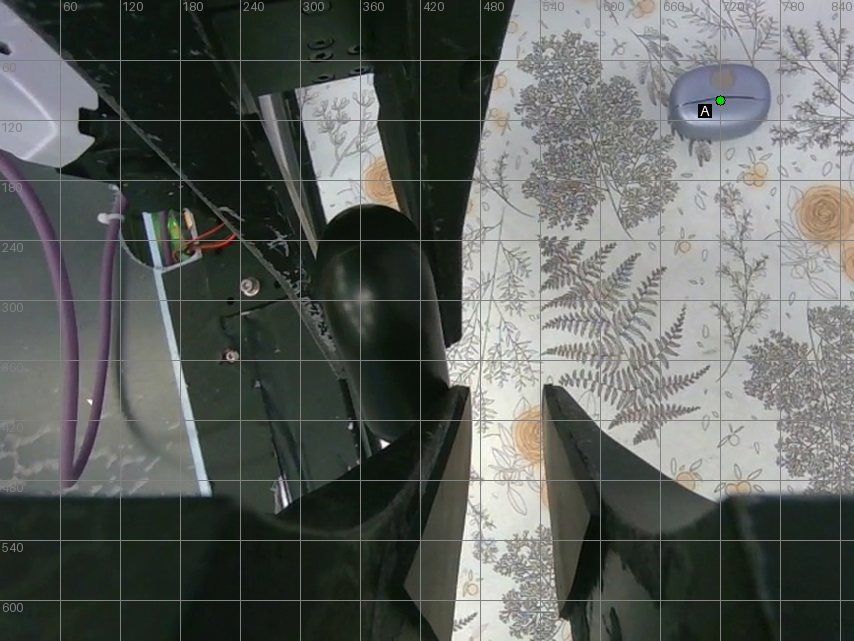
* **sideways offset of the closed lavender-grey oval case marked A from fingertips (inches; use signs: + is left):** -5.4
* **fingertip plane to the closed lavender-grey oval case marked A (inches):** 10.5
